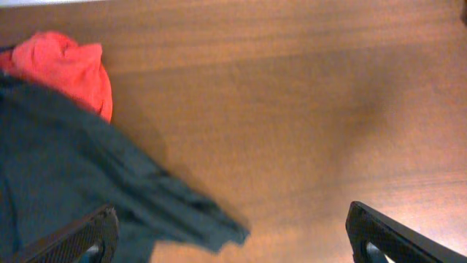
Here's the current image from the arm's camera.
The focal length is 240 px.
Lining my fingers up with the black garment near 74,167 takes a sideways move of 217mm left.
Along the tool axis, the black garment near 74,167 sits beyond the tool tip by 194mm.
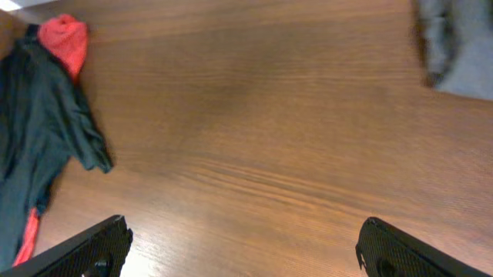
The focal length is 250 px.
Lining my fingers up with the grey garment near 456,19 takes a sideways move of 227mm right.
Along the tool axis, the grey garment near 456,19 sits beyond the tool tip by 226mm.
